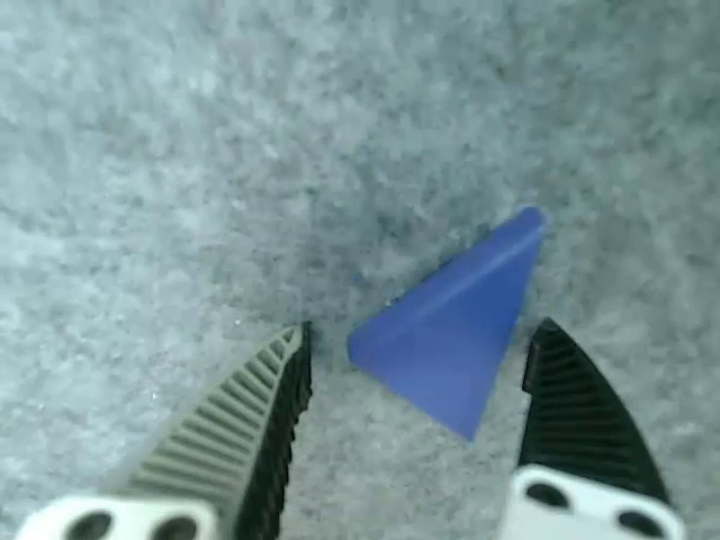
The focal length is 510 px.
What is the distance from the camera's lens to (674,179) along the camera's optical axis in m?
0.098

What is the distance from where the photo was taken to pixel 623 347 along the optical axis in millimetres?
125

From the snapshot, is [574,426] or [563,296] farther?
[563,296]

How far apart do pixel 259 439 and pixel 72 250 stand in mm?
49

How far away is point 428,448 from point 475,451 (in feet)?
0.047

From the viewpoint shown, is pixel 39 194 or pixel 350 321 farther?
pixel 350 321

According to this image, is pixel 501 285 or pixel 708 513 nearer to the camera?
pixel 501 285

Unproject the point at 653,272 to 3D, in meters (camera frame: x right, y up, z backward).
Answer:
(0.064, 0.000, -0.111)

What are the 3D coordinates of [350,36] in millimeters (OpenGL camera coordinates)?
(-1, 36, -77)

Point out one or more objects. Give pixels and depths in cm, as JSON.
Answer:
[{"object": "dark blue triangle", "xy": [450, 326], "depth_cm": 11.2}]

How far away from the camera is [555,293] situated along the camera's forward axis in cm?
11.2

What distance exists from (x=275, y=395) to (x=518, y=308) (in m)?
0.055

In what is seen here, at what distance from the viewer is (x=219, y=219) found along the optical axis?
0.093 meters

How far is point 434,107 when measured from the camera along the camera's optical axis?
0.278 ft

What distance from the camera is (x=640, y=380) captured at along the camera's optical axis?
0.437 feet

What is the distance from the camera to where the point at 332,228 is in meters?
0.097

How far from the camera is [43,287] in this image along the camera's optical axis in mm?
99

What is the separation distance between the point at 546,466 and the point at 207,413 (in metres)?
0.058
